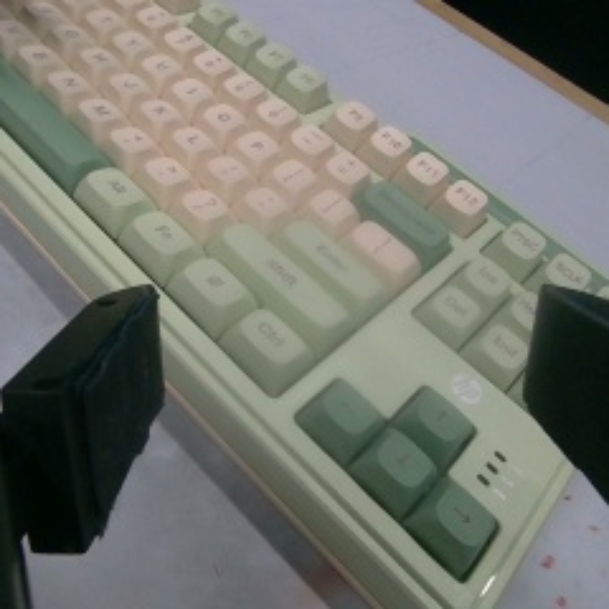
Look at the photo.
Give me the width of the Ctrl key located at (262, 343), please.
0.022 m

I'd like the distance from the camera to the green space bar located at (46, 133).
0.182 m

